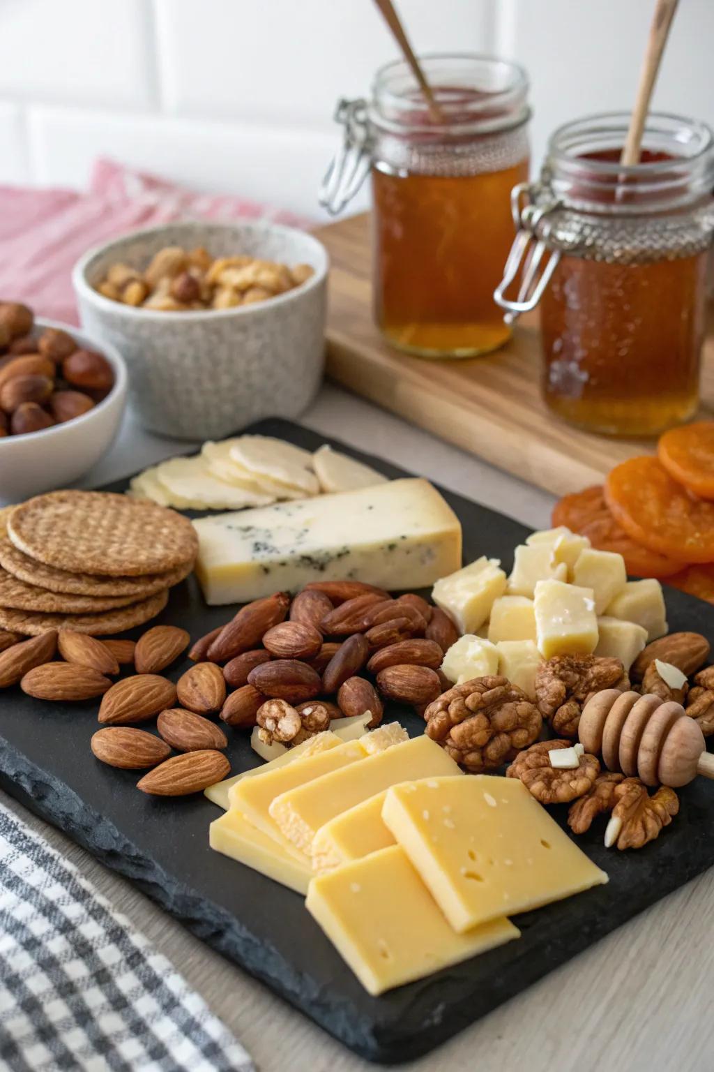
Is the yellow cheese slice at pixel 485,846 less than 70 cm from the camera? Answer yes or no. yes
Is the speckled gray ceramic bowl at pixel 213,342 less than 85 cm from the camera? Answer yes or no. yes
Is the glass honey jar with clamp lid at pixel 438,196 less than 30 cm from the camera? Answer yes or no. no
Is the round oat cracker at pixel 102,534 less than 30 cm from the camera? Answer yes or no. no
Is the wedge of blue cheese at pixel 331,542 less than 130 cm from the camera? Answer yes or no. yes
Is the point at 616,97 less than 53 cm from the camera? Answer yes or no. no
